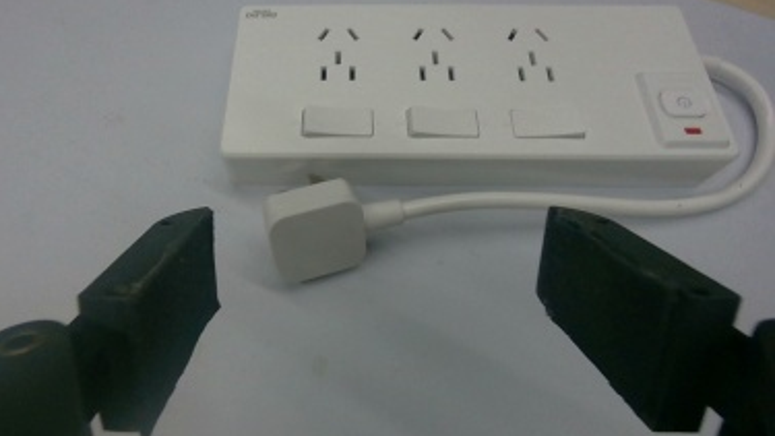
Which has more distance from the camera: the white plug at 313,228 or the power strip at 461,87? the power strip
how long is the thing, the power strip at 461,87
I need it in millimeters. 209 mm
